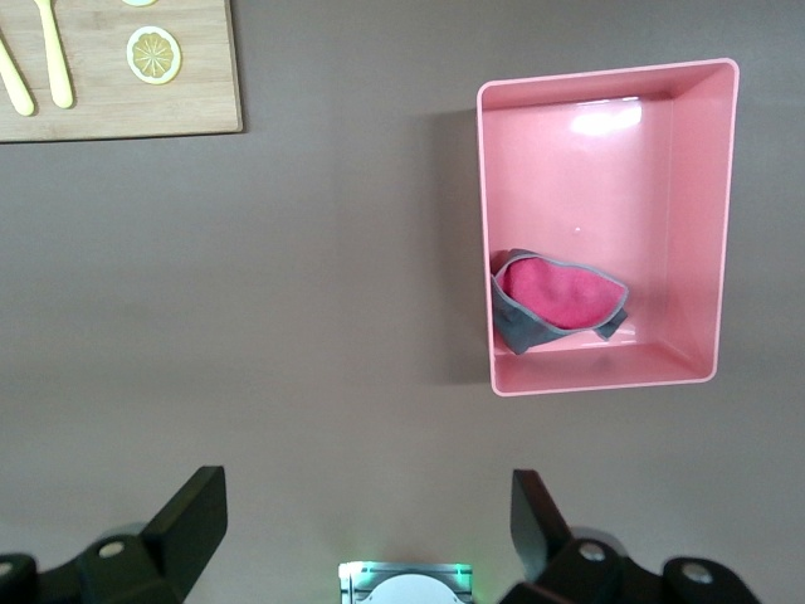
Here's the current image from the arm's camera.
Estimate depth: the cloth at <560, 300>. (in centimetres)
58.2 cm or so.
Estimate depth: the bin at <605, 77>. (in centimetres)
46.5 cm or so.
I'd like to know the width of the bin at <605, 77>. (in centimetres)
Maybe 25.1 cm.
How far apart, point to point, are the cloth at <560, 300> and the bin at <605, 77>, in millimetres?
Somewhere around 244 mm.
